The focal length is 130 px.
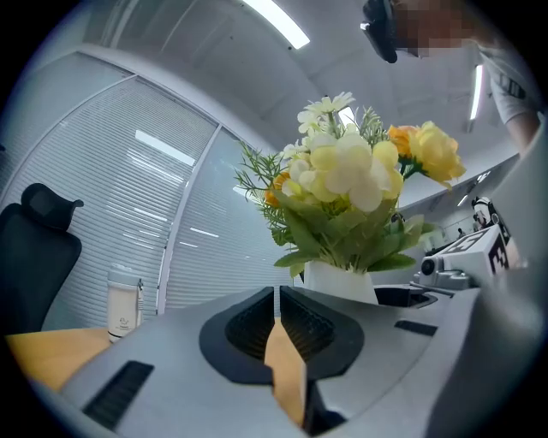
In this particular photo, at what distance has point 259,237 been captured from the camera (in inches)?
41.92

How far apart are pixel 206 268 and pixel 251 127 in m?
1.916

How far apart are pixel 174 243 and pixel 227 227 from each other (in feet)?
1.187

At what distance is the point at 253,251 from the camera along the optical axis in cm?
96.4

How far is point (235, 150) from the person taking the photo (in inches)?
47.35

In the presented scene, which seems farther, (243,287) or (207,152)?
(207,152)

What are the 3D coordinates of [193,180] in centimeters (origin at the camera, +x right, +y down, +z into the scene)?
(-54.5, -26.3, 75.3)

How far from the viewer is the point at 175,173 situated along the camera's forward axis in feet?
2.185

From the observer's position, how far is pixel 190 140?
2.651ft

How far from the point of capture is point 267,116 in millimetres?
2043

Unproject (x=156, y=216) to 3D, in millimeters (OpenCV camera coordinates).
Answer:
(-614, -18, 521)

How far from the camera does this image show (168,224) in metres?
0.562

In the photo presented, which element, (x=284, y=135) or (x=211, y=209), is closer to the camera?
(x=211, y=209)

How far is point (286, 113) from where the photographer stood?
200.9 cm

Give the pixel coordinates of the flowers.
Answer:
(351, 171)

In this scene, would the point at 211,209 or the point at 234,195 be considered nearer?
the point at 211,209

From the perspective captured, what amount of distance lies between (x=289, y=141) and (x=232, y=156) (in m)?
1.915

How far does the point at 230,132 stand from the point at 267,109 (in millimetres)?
1327
